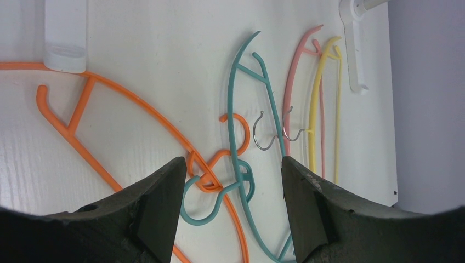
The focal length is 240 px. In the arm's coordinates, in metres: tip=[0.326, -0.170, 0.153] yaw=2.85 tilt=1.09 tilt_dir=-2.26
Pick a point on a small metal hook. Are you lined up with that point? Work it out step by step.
Small metal hook: at (264, 149)
Going straight down, the gripper lands at: (157, 157)
Gap right in the image ≈ 0.159 m
Gap up in the image ≈ 0.009 m
Image right, in the arm's axes = (cos(yaw), sin(yaw)) = (cos(2.85), sin(2.85)) = (-0.958, 0.287)
Image up, in the arm's axes = (-sin(yaw), cos(yaw)) = (-0.287, -0.958)
Move = gap right × image right + gap up × image up = 0.159 × (-0.958, 0.287) + 0.009 × (-0.287, -0.958) = (-0.155, 0.037) m
Target = tip + move = (0.326, -0.170) + (-0.155, 0.037) = (0.171, -0.133) m
Distance to move = √((-0.155)² + 0.037²) = 0.159 m
Lined up (within 0.02 m)? 0.159 ≥ 0.02, so no
